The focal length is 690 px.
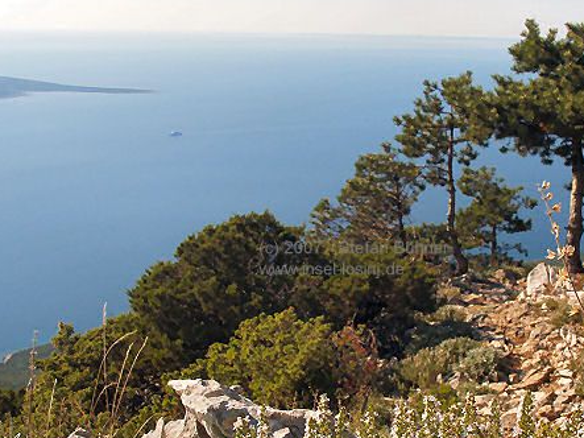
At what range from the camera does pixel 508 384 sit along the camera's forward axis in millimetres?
8850

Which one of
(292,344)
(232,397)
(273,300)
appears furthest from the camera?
(273,300)

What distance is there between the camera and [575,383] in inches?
299

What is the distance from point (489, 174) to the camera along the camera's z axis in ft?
81.9

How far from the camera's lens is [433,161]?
80.0 ft

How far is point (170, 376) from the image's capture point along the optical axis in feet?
33.8

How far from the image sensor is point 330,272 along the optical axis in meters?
15.1

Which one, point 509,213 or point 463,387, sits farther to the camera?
point 509,213

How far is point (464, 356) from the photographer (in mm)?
10394

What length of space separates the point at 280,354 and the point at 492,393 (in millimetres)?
2737

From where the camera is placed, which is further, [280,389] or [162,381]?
[162,381]

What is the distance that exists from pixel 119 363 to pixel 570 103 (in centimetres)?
1192

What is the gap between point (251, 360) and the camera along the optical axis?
9017 mm

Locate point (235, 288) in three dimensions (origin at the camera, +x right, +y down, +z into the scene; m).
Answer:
(-1.09, 1.36, 13.59)

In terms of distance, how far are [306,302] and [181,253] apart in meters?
3.03

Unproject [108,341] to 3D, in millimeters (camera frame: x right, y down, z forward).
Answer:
(-2900, 1954, 11225)

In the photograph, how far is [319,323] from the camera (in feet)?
32.8

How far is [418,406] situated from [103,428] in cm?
458

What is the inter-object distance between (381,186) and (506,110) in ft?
27.0

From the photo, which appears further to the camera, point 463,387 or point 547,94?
point 547,94

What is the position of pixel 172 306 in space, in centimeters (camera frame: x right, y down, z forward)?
(-228, 169, 1343)

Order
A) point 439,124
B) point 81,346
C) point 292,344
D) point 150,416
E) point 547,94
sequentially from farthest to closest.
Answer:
point 439,124 > point 547,94 > point 81,346 > point 292,344 > point 150,416

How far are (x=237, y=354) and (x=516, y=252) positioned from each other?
20.3m
